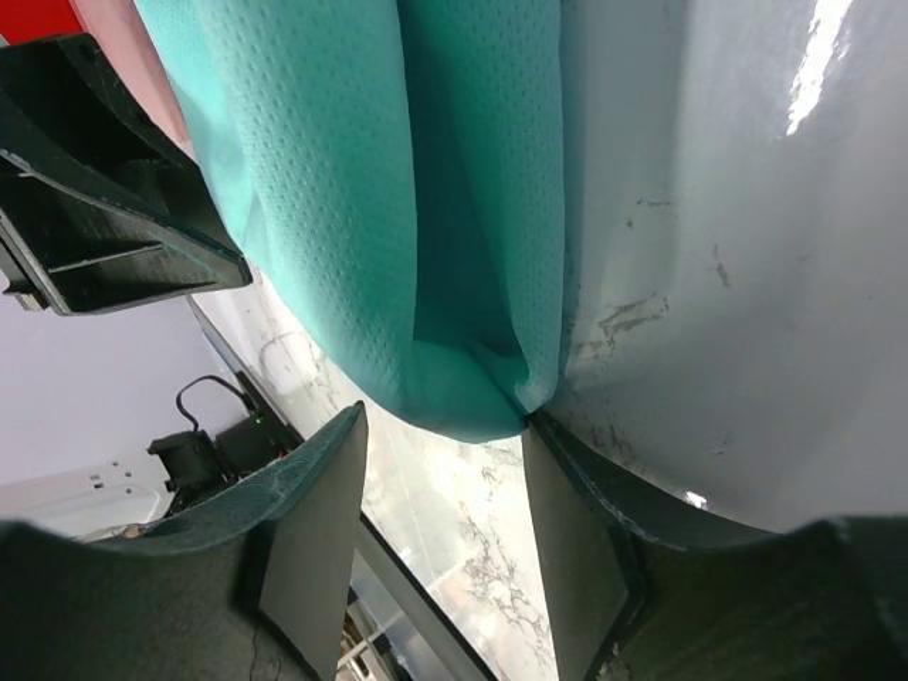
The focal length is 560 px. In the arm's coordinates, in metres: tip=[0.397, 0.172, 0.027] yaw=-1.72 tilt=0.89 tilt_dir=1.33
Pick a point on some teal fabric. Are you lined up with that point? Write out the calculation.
Teal fabric: pixel (376, 138)
Where the gripper would land if lowered vertically: (498, 383)
Error right in the image ≈ -0.003 m
Error up in the image ≈ 0.080 m
Image right, in the arm's axes = (cos(yaw), sin(yaw)) = (cos(-1.72), sin(-1.72)) = (-0.149, -0.989)
Image up, in the arm's axes = (-sin(yaw), cos(yaw)) = (0.989, -0.149)
Move = error right × image right + error up × image up = -0.003 × (-0.149, -0.989) + 0.080 × (0.989, -0.149) = (0.080, -0.009) m
Target = tip + move = (0.397, 0.172) + (0.080, -0.009) = (0.477, 0.163) m
Length of the move = √(0.080² + (-0.009)²) = 0.081 m
Lined up (within 0.02 m)? 0.081 ≥ 0.02, so no
